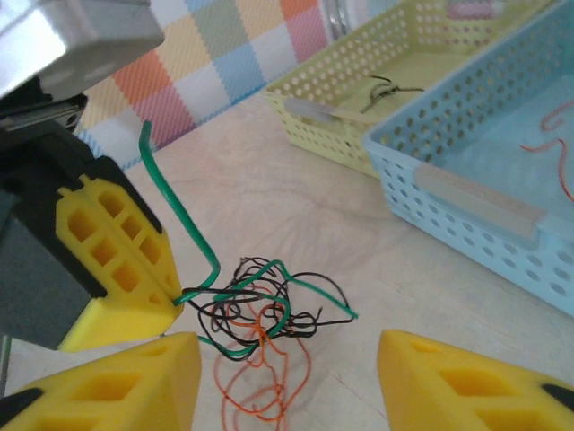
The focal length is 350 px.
Order the surface at (473, 111) and the surface at (155, 233) by distance to the camera: which is closest? Tell me briefly. -> The surface at (155, 233), by the look of it.
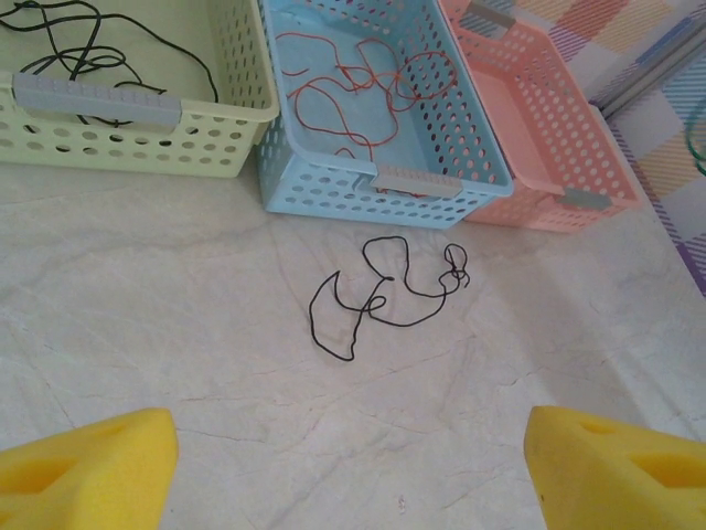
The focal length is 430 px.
Order the surface at (492, 438) and the surface at (574, 209) by distance to the camera: which is closest? Tell me briefly. -> The surface at (492, 438), by the look of it.
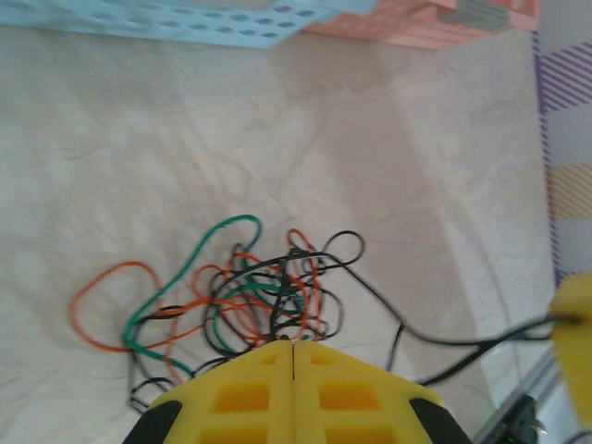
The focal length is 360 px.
Order the surface at (405, 302) and the surface at (238, 377) by distance to the camera: which is closest? Tell me briefly. -> The surface at (238, 377), by the look of it.
